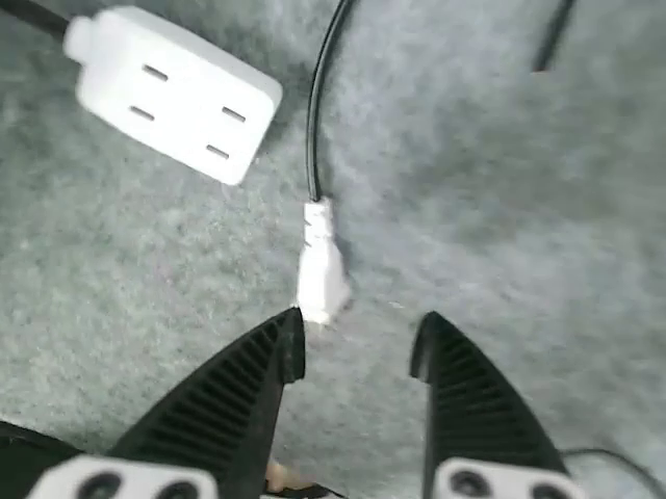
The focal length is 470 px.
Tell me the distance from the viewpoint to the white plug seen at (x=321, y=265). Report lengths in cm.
15.8 cm, roughly.

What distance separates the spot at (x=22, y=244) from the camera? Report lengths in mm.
168 mm.

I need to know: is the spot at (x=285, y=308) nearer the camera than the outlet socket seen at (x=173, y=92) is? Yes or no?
no

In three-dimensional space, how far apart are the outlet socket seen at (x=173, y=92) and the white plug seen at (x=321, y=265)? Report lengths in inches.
Just about 2.8 in.

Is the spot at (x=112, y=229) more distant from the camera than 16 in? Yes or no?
no

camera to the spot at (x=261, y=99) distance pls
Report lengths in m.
Roughly 0.122 m.

